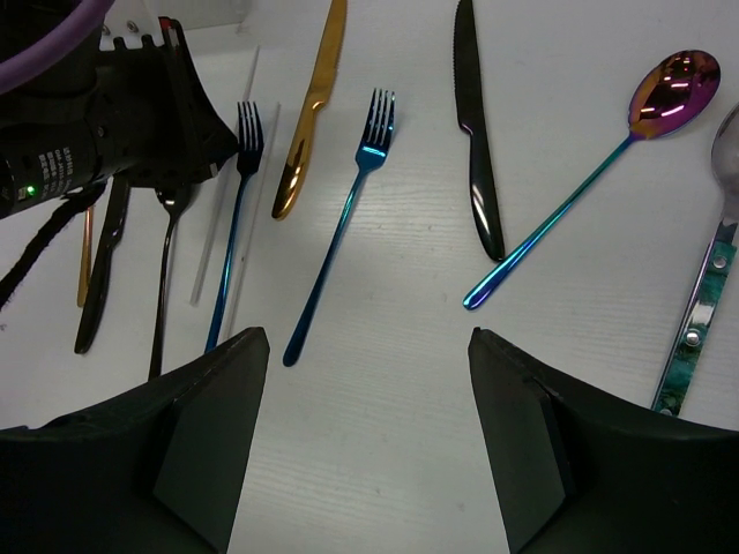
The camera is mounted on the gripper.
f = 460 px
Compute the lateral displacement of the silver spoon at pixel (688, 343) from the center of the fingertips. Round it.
Right by 18 centimetres.
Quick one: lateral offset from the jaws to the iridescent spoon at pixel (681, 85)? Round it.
Right by 18 centimetres.
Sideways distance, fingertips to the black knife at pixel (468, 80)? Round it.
Right by 7 centimetres.
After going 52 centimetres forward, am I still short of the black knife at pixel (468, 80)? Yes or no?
No.
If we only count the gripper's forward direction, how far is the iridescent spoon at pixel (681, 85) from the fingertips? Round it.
18 centimetres.
